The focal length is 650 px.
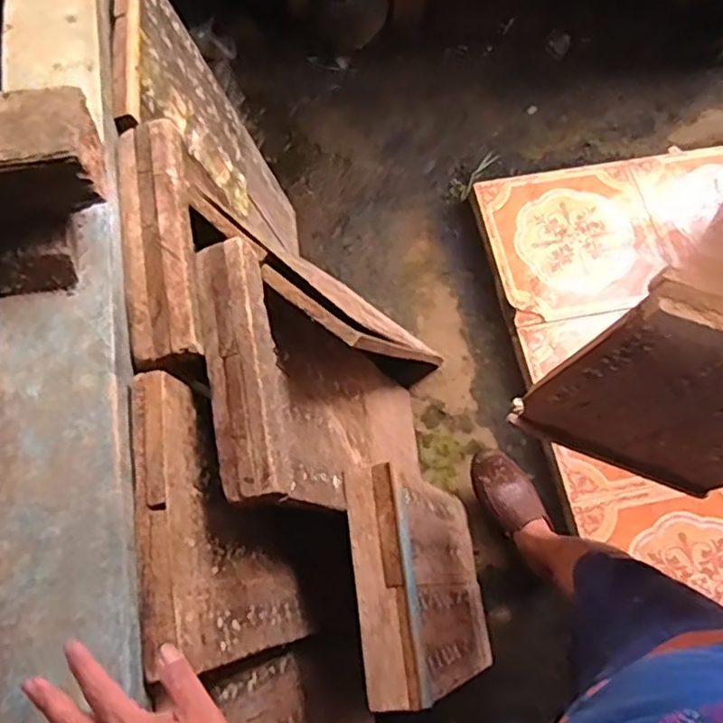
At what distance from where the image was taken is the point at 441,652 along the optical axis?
93.7 centimetres

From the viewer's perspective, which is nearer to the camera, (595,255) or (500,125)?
(595,255)

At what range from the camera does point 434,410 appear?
1.459 m

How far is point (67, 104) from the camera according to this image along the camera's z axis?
61.9cm

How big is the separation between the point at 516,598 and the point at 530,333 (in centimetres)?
57.1

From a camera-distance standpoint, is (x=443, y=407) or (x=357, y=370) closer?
(x=357, y=370)

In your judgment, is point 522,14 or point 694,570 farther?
point 522,14

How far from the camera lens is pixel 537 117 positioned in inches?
70.74

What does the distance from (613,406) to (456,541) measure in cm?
46.3

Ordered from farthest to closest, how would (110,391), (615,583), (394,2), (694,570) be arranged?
1. (394,2)
2. (694,570)
3. (615,583)
4. (110,391)

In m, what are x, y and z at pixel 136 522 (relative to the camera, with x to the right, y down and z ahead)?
(-0.217, 0.156, 0.626)

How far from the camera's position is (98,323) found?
67.9cm

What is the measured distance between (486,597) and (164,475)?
87.9cm

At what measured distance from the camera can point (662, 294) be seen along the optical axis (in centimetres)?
56.3

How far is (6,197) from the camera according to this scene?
2.185 feet

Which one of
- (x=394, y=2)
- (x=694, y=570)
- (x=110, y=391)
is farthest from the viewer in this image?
(x=394, y=2)

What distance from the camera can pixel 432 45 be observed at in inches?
70.11

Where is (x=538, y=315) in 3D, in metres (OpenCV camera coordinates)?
(0.404, -0.104, 1.484)

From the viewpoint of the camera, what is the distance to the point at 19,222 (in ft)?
2.187

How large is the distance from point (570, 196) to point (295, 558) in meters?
1.065

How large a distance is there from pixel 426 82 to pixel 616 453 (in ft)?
4.098

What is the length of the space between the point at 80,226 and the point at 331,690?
811 millimetres

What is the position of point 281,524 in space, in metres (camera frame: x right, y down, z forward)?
(-0.146, 0.298, 1.187)
